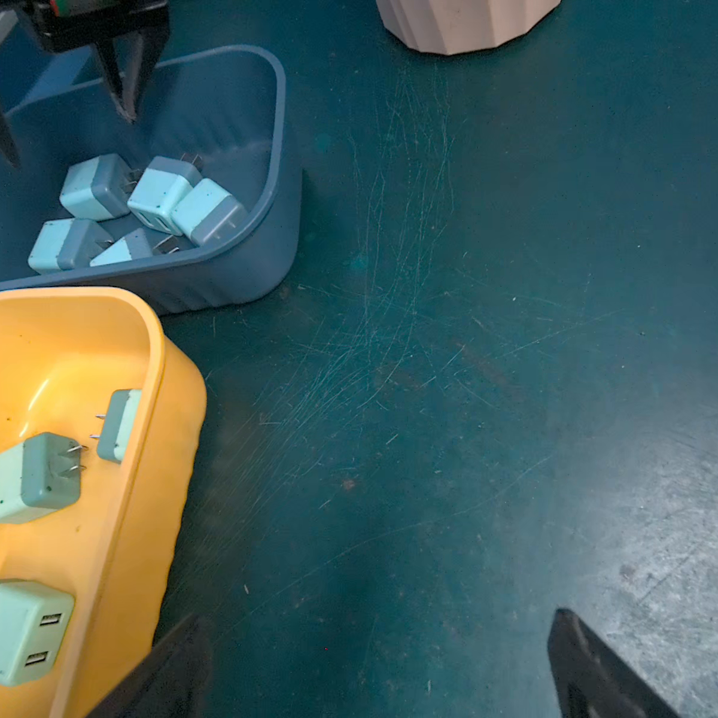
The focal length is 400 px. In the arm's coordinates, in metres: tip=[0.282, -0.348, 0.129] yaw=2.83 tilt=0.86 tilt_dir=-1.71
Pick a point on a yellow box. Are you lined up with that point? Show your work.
Yellow box: pixel (178, 435)
Spot straight below the gripper: (425, 577)
Offset right in the image ≈ -0.125 m
Offset up in the image ≈ 0.064 m
Image right, in the arm's axes = (cos(yaw), sin(yaw)) = (cos(2.83), sin(2.83)) = (-0.952, 0.307)
Image up, in the arm's axes = (-sin(yaw), cos(yaw)) = (-0.307, -0.952)
Move = offset right × image right + offset up × image up = -0.125 × (-0.952, 0.307) + 0.064 × (-0.307, -0.952) = (0.099, -0.099) m
Target = tip + move = (0.282, -0.348) + (0.099, -0.099) = (0.381, -0.447) m
Length of the move = √(0.099² + (-0.099)²) = 0.140 m
Lined up (within 0.02 m)? 0.140 ≥ 0.02, so no
